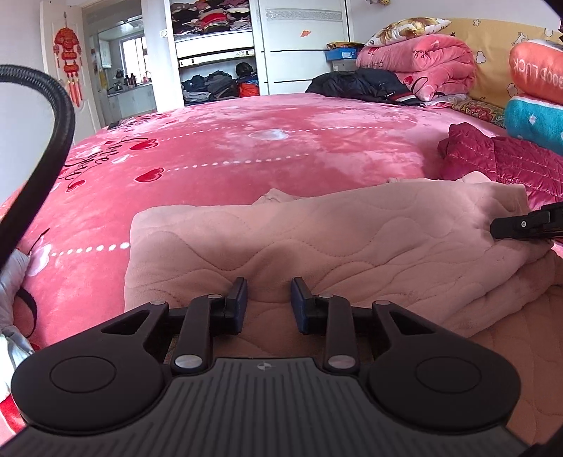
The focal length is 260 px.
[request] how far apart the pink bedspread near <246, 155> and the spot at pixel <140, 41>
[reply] 20.2 feet.
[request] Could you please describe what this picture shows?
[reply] A black gripper is in front of a dusty-pink piece of fabric laid on a bed with a pink cover, with shelves of folded clothes and a doorway in the background.
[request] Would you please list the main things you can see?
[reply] Dusty-pink fabric, bed, pink bedspread, black grippers, folded clothes, shelves, pillow, red hanging ornament
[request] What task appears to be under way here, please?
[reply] A piece of fabric seems to be being folded or spread out on a bed.
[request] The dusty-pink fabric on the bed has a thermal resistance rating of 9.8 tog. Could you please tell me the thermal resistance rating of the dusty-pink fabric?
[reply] Its thermal resistance rating is 9.8 tog.
